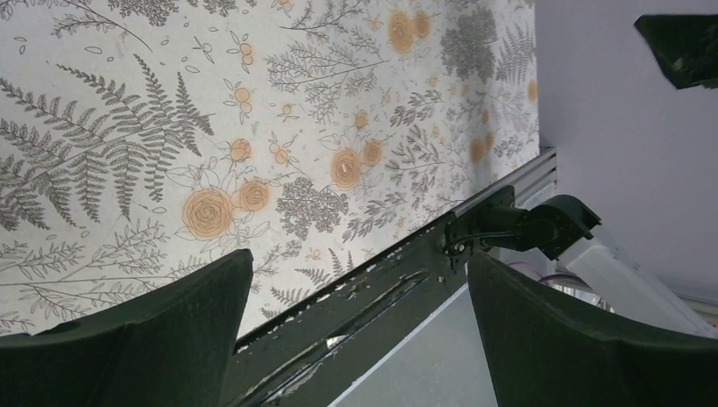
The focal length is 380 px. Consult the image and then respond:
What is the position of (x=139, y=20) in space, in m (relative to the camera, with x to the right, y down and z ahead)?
(-0.146, -0.122, 0.253)

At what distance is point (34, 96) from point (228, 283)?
196 mm

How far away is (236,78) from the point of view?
0.302m

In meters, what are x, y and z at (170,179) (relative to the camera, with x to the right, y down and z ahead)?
(-0.137, -0.018, 0.276)

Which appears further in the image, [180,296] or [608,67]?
[608,67]

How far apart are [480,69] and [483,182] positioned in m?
0.168

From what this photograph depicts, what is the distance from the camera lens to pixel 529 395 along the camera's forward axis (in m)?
0.093

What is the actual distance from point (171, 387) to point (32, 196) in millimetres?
208

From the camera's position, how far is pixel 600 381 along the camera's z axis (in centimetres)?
6.5

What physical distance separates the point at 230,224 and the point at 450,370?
43.2 centimetres

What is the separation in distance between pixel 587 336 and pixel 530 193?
2.308 feet

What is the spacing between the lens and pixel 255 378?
342 millimetres

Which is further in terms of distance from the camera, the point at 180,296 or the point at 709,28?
the point at 709,28

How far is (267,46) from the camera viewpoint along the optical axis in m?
0.318

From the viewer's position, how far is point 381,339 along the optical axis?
17.74 inches

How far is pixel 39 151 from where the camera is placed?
0.225 m

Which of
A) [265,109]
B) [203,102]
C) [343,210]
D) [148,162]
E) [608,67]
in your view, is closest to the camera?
[148,162]

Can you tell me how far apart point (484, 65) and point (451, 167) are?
0.553 ft

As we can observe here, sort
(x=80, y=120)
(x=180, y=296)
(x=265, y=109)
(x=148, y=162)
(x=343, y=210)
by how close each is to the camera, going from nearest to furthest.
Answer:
1. (x=180, y=296)
2. (x=80, y=120)
3. (x=148, y=162)
4. (x=265, y=109)
5. (x=343, y=210)

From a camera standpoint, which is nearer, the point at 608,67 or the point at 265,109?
the point at 265,109

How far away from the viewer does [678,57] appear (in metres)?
0.349

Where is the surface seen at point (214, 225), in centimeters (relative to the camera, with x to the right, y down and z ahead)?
(-11.5, 1.8, 30.1)

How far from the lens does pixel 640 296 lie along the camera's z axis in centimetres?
43.6
